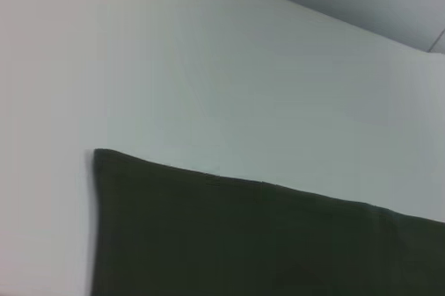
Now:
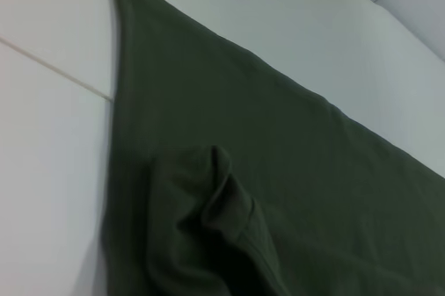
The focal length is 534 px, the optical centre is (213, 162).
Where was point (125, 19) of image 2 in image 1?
[103, 204]
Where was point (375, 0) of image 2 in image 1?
[429, 49]
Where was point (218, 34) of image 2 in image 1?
[222, 174]
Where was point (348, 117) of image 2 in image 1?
[404, 214]
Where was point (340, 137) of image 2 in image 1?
[395, 246]
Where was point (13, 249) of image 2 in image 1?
out of view
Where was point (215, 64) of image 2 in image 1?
[216, 215]
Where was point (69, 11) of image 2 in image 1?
[38, 220]
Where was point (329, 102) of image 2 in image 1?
[374, 204]
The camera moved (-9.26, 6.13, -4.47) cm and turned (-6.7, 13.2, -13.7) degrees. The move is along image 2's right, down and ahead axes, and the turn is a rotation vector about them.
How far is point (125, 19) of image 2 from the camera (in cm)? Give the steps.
Match in image 1: (103, 204)
Lens distortion: small
Corrected for the turn = (103, 204) rotated by (6.7, -13.2, 13.7) degrees = (-33, 98)
Shift in x = -33 - 125 = -158 px
Pixels from centre = -33 - 213 = -246 px
Depth = (focal length × move right - pixels from centre × move ahead) / shift = (534 × (-9.26) - (-246) × (-4.47)) / (-158) = (-4944.84 - 1099.62) / (-158) = -6044.46 / (-158) = 38.3 cm
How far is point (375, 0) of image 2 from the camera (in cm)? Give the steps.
Match in image 1: (429, 49)
Lens distortion: small
Corrected for the turn = (429, 49) rotated by (6.7, -13.2, 13.7) degrees = (327, 31)
Shift in x = 327 - 375 = -48 px
Pixels from centre = 327 - 213 = 114 px
Depth = (focal length × move right - pixels from centre × move ahead) / shift = (534 × (-9.26) - 114 × (-4.47)) / (-48) = (-4944.84 - (-509.58)) / (-48) = -4435.26 / (-48) = 92.4 cm
